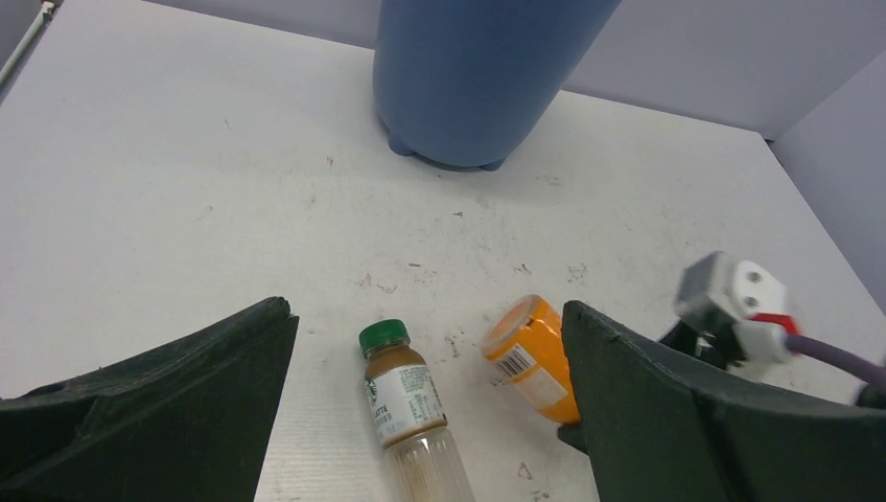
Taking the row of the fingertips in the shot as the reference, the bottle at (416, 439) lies below it.
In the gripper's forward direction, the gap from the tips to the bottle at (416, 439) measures 21 millimetres.
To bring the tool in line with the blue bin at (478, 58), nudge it right.
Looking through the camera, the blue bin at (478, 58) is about 399 millimetres away.
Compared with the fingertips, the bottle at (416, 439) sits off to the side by 12 millimetres left.
